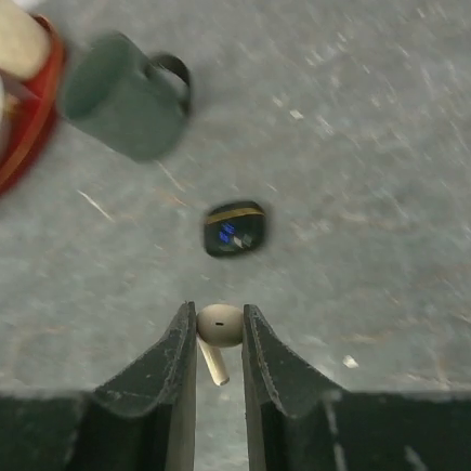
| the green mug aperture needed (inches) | 4.5 |
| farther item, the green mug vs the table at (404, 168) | green mug |
